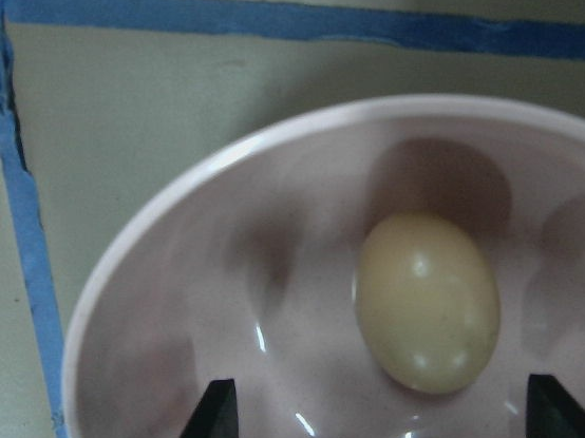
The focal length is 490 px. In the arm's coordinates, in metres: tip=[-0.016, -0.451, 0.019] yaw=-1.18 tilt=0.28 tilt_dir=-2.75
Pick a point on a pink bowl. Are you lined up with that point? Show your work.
Pink bowl: pixel (136, 280)
Going straight down, the gripper lands at: (375, 364)
Gap right in the picture ≈ -0.066 m
Gap up in the picture ≈ 0.051 m
Picture right, in the arm's axes = (cos(yaw), sin(yaw)) = (cos(-1.18), sin(-1.18)) = (0.381, -0.925)
Picture up, in the arm's axes = (-sin(yaw), cos(yaw)) = (0.925, 0.381)
Move = gap right * picture right + gap up * picture up = -0.066 * (0.381, -0.925) + 0.051 * (0.925, 0.381) = (0.022, 0.080) m
Target = tip + move = (-0.016, -0.451) + (0.022, 0.080) = (0.006, -0.371) m
Distance to move = sqrt(0.022^2 + 0.080^2) = 0.083 m
Lined up (within 0.02 m)? 0.083 >= 0.02, so no
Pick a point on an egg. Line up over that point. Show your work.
Egg: pixel (426, 301)
Going straight down, the gripper lands at: (375, 364)
Gap right in the picture ≈ 0.011 m
Gap up in the picture ≈ 0.042 m
Picture right, in the arm's axes = (cos(yaw), sin(yaw)) = (cos(-1.18), sin(-1.18)) = (0.381, -0.925)
Picture up, in the arm's axes = (-sin(yaw), cos(yaw)) = (0.925, 0.381)
Move = gap right * picture right + gap up * picture up = 0.011 * (0.381, -0.925) + 0.042 * (0.925, 0.381) = (0.043, 0.006) m
Target = tip + move = (-0.016, -0.451) + (0.043, 0.006) = (0.027, -0.445) m
Distance to move = sqrt(0.043^2 + 0.006^2) = 0.043 m
Lined up before the move (within 0.02 m)? 0.043 >= 0.02, so no
